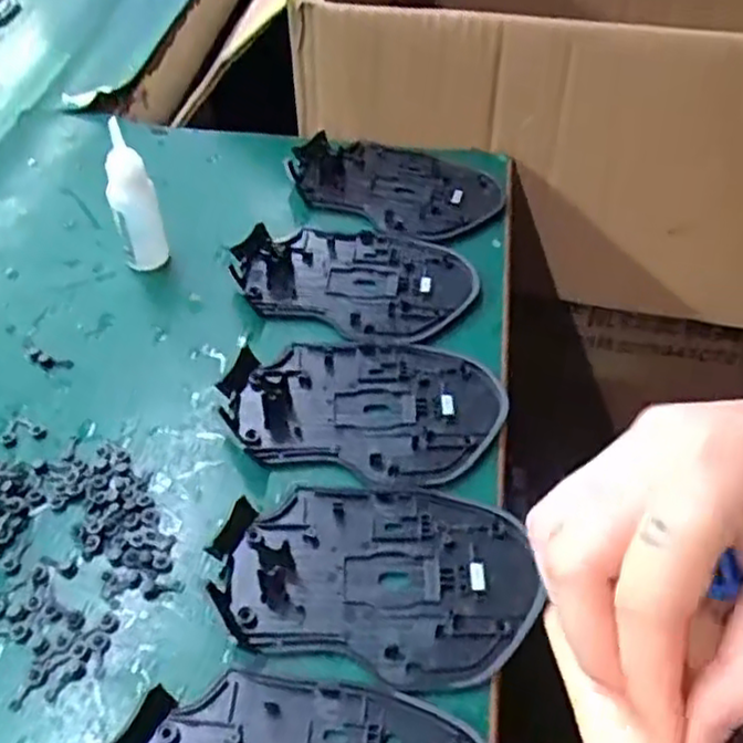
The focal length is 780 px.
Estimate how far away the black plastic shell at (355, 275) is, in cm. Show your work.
Endpoints: (230, 270), (480, 289)
Actual size ≈ 12.2 cm
Size in the image = √((480 - 230)² + (289 - 270)²) = 251 px
Distance from the camera = focal length × actual size / size in the image = 780 × 12.2 / 251 = 37.9 cm
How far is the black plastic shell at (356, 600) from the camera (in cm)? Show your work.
Endpoints: (218, 536), (535, 621)
Actual size ≈ 11.8 cm
Size in the image = √((535 - 218)² + (621 - 536)²) = 328 px
Distance from the camera = focal length × actual size / size in the image = 780 × 11.8 / 328 = 28.1 cm
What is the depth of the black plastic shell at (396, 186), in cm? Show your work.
Endpoints: (287, 163), (502, 209)
Actual size ≈ 12.1 cm
Size in the image = √((502 - 287)² + (209 - 163)²) = 220 px
Distance from the camera = focal length × actual size / size in the image = 780 × 12.1 / 220 = 42.9 cm
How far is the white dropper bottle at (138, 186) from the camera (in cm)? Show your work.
Endpoints: (111, 116), (160, 268)
Actual size ≈ 7.5 cm
Size in the image = √((160 - 111)² + (268 - 116)²) = 160 px
Distance from the camera = focal length × actual size / size in the image = 780 × 7.5 / 160 = 36.6 cm
